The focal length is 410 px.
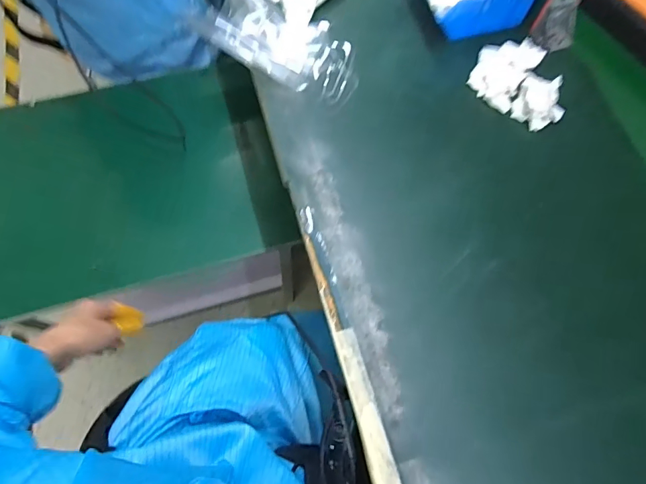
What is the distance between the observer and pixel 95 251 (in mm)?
687

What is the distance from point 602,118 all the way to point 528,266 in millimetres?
203

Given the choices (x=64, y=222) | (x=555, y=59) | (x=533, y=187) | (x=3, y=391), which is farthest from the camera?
(x=64, y=222)

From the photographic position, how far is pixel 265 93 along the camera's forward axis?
1.553 feet

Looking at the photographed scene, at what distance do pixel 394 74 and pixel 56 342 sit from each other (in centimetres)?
47.4

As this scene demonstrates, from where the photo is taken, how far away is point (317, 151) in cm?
46.5

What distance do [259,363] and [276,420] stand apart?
0.211 feet

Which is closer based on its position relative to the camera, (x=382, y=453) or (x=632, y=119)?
(x=382, y=453)

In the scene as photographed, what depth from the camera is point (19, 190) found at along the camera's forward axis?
2.203ft

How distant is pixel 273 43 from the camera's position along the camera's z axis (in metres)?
0.489

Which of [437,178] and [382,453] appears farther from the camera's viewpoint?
[437,178]

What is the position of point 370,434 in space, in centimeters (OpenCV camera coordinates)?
(4.2, 16.9, 36.0)

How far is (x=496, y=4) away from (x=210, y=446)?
541 millimetres

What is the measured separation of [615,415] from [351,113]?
400 mm

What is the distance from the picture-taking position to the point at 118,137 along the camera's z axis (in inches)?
27.94

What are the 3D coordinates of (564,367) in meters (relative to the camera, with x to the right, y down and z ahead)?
(0.234, 0.122, 0.400)

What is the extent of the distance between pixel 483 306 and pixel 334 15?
1.274 feet

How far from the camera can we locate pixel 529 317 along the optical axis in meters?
0.404

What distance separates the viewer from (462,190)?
17.50 inches

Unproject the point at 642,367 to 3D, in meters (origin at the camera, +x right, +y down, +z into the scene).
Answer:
(0.303, 0.119, 0.391)

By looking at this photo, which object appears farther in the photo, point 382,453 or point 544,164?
point 544,164

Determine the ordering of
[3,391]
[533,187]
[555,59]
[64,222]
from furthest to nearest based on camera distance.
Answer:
[64,222], [555,59], [533,187], [3,391]

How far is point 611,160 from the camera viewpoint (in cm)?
44.8
